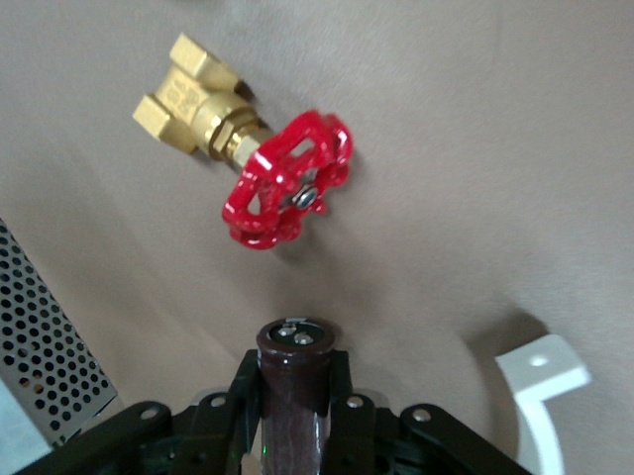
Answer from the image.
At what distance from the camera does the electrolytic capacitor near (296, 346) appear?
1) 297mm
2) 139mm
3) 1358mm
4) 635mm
2)
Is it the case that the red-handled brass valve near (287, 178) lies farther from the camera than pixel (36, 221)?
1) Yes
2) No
2)
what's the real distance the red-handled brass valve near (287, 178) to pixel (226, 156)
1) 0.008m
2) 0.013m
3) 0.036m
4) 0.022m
3)
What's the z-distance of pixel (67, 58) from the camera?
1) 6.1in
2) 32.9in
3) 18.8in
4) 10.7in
1)
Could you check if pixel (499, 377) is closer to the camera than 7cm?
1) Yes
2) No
2)
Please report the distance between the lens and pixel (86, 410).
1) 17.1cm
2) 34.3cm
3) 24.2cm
1)
